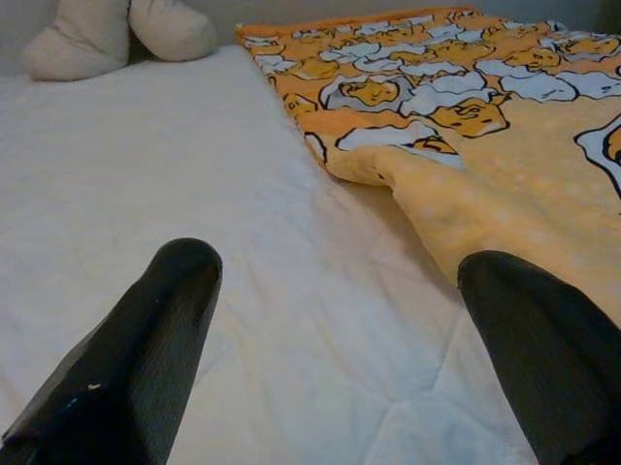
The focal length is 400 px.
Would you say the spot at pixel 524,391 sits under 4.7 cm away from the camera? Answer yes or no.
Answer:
no
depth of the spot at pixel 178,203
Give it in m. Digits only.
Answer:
0.450
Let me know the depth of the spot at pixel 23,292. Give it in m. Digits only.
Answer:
0.348
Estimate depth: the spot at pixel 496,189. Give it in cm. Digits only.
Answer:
29.8
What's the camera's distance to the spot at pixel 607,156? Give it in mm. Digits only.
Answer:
430
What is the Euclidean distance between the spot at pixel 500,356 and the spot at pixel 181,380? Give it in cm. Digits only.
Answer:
6.9
